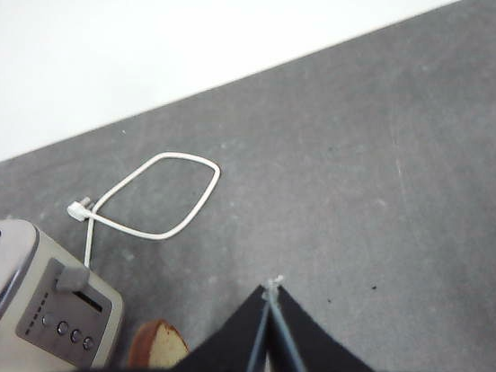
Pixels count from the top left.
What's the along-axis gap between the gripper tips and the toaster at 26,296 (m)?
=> Approximately 0.209 metres.
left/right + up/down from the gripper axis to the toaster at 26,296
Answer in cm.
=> Shift 23.1 centimetres left and 13.5 centimetres down.
